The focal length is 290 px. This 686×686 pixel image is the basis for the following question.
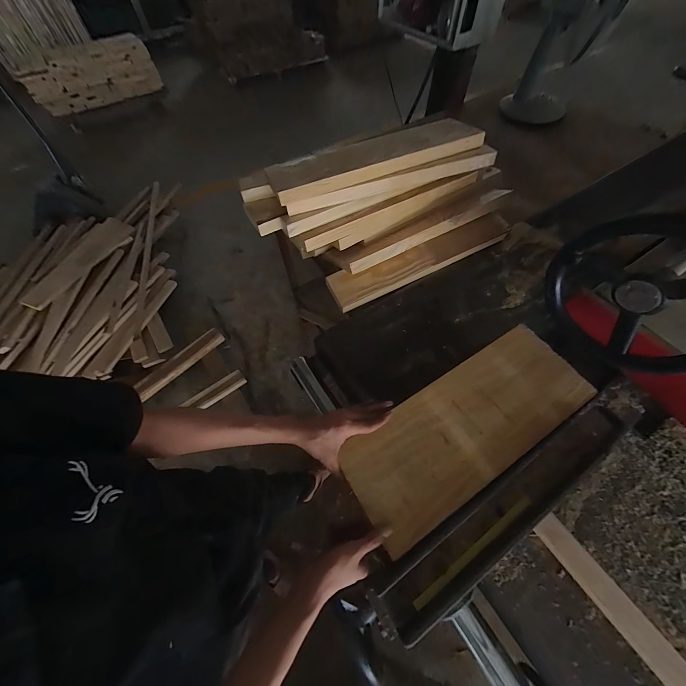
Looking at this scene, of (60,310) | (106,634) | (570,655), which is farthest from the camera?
(60,310)

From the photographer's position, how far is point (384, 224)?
0.717m

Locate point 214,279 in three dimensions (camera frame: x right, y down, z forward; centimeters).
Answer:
(-82.9, -41.1, 189.9)

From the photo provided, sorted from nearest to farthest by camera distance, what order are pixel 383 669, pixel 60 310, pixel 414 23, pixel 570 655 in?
pixel 570 655, pixel 383 669, pixel 414 23, pixel 60 310

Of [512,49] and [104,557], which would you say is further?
[512,49]

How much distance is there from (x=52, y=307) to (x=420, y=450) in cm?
162.7

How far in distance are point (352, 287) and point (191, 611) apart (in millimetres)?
611

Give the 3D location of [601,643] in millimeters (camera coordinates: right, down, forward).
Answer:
(361, 419, 410)

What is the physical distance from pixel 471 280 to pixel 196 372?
1.325m

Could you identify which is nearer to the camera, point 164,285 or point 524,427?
point 524,427

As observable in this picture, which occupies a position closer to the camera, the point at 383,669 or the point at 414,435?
the point at 414,435

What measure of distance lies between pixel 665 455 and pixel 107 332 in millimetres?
1849

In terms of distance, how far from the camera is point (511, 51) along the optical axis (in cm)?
111.6

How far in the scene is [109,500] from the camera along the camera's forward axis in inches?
9.24

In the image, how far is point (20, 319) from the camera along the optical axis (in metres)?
1.225

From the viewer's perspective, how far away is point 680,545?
46.2 centimetres

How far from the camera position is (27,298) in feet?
4.174

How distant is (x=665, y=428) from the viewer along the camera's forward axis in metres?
0.550

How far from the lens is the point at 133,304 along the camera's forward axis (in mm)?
1437

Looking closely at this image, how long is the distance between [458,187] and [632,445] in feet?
2.179

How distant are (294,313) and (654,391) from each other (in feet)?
4.871

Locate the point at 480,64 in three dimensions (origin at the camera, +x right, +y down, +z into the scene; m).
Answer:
(0.530, -1.073, 1.131)

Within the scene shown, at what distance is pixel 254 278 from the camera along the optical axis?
6.432ft
